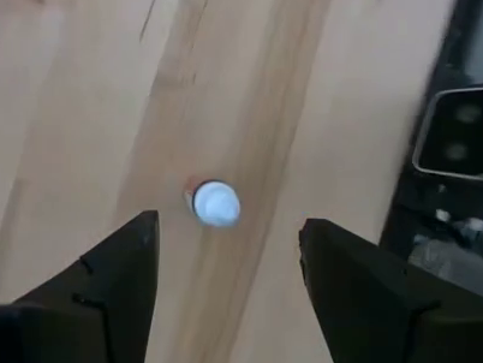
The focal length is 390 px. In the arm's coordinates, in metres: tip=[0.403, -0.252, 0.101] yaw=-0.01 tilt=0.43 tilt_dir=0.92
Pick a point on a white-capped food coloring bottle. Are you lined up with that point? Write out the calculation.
White-capped food coloring bottle: pixel (215, 203)
Going straight down, the gripper lands at: (183, 204)
Offset right in the image ≈ 0.010 m
Offset up in the image ≈ 0.001 m
Image right, in the arm's axes = (cos(yaw), sin(yaw)) = (cos(-0.01), sin(-0.01)) = (1.000, -0.010)
Image up, in the arm's axes = (-sin(yaw), cos(yaw)) = (0.010, 1.000)
Move = offset right · image right + offset up · image up = 0.010 · (1.000, -0.010) + 0.001 · (0.010, 1.000) = (0.010, 0.001) m
New position = tip + move = (0.403, -0.252) + (0.010, 0.001) = (0.413, -0.251) m
Length of the move = √(0.010² + 0.001²) = 0.010 m
Lined up (within 0.02 m)? 0.010 < 0.02, so yes
